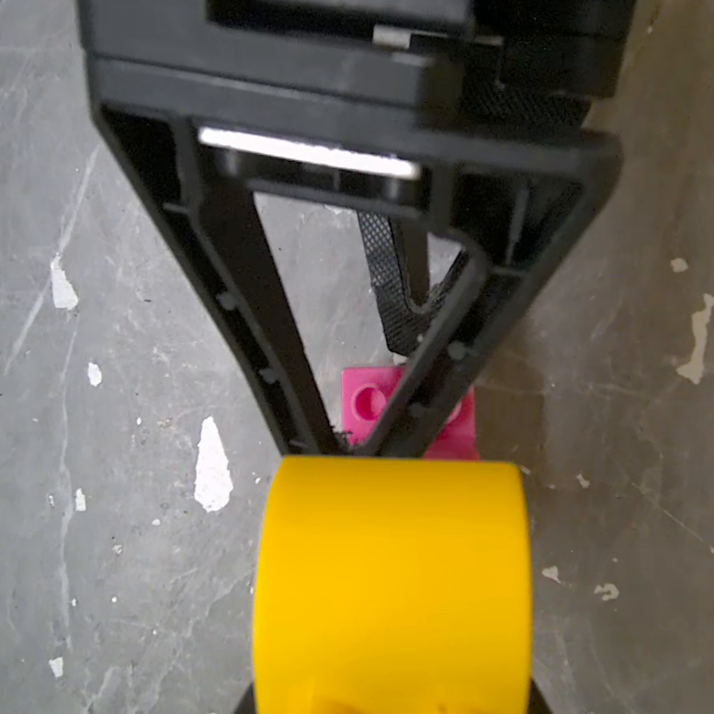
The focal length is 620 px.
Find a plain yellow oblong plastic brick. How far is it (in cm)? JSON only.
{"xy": [393, 563], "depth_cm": 7.6}
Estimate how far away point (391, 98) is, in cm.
7.6
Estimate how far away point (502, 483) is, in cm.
8.4
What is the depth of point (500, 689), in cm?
7.3
